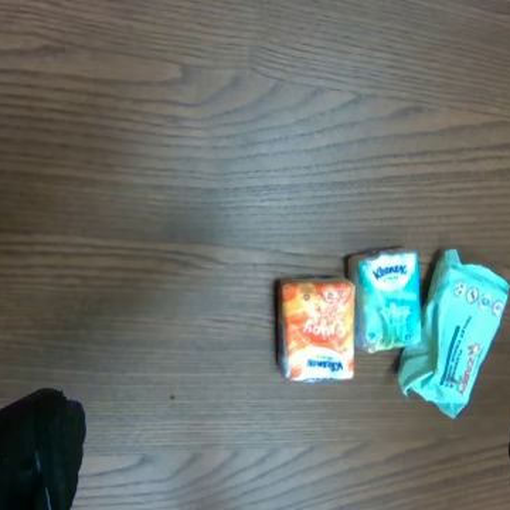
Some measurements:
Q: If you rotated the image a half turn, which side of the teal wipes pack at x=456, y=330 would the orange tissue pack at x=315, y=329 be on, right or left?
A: right
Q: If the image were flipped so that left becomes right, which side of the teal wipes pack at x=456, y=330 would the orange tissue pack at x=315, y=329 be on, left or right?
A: right
